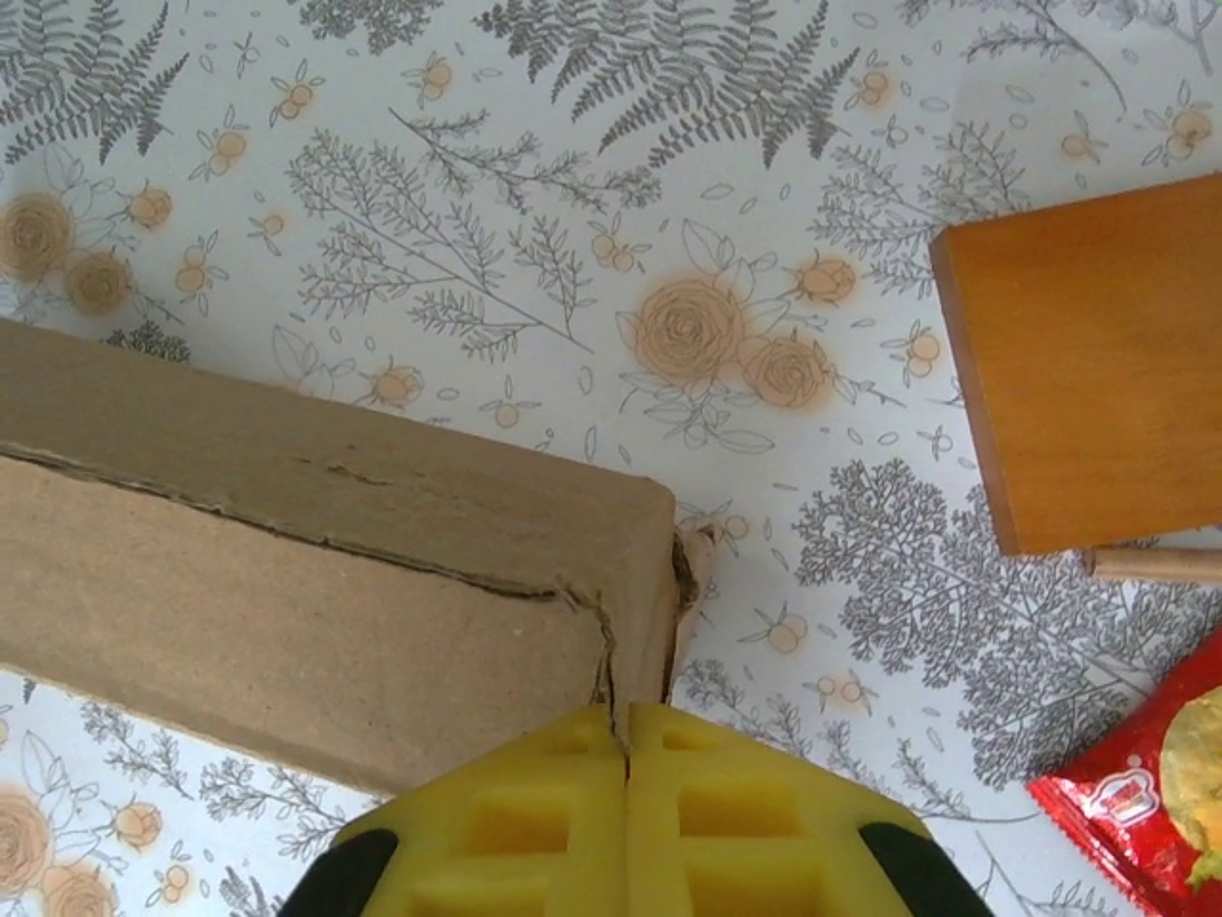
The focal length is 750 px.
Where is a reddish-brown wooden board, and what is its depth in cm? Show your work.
Location: (1089, 373)
Edge pixels: (1073, 204), (1139, 536)
Span in pixels = sqrt((1139 - 1073)^2 + (536 - 204)^2) = 338 px
Physical span: about 11.8 cm
Depth = focal length * physical span / span in pixels = 750 * 11.8 / 338 = 26.2 cm
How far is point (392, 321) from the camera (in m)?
0.303
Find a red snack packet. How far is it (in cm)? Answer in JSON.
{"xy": [1156, 805], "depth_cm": 24.1}
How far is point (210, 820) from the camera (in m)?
0.287
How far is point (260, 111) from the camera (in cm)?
32.0
